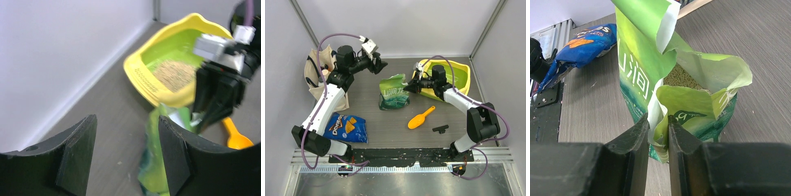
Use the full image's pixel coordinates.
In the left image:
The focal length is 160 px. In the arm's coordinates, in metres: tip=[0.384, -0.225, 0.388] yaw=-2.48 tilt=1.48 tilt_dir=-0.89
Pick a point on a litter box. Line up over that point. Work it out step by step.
Litter box: pixel (136, 67)
Where the gripper would land: (150, 178)
Error right in the picture ≈ -0.014 m
Error up in the picture ≈ 0.332 m
Picture right, in the arm's axes = (cos(yaw), sin(yaw)) = (cos(-2.48), sin(-2.48)) = (-0.789, -0.614)
Picture up, in the arm's axes = (-sin(yaw), cos(yaw)) = (0.614, -0.789)
Move = error right · picture right + error up · picture up = -0.014 · (-0.789, -0.614) + 0.332 · (0.614, -0.789) = (0.215, -0.253) m
Goal = tip + move = (0.384, -0.225) + (0.215, -0.253) = (0.599, -0.478) m
Distance to move = √(0.215² + (-0.253)²) = 0.332 m
Lined up already (within 0.02 m)? 0.332 ≥ 0.02, so no
